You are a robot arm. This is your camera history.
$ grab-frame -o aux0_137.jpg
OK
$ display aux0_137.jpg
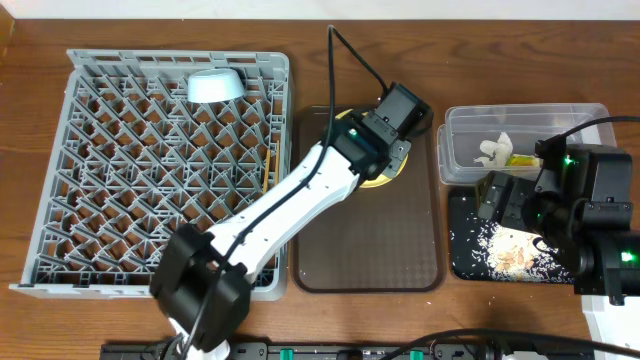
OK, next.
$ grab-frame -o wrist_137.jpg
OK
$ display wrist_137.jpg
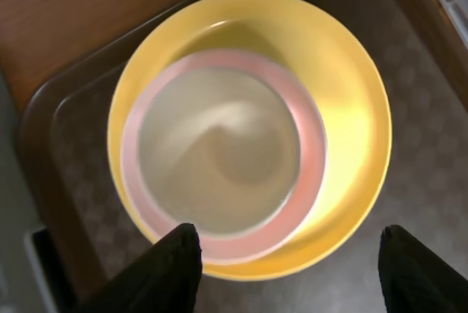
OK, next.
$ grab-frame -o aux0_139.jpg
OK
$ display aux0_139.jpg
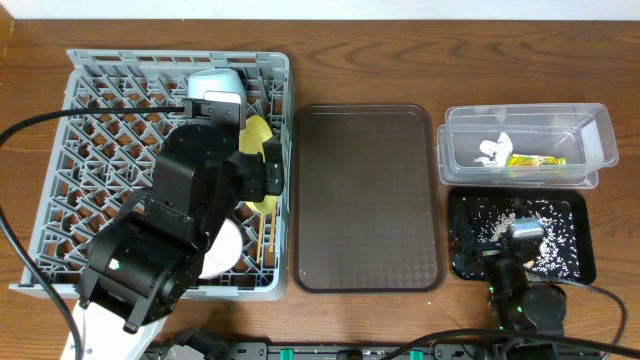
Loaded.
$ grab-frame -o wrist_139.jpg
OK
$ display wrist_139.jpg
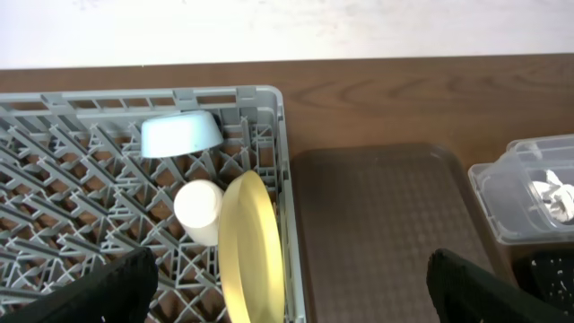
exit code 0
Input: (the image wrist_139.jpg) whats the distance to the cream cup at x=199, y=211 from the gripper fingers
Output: Something like 10.3 in.
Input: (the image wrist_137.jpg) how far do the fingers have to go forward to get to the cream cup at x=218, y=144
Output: 3.0 in in the pointing direction.
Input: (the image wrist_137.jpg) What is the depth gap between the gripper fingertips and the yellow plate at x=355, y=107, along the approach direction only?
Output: About 5.8 in.
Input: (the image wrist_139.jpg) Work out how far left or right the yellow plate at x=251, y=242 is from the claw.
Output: That's 1.6 in to the left.
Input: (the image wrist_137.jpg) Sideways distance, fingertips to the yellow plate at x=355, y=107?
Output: Estimate: 1.8 in to the right.
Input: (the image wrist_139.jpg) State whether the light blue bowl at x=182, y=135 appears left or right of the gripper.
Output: I'd say left.
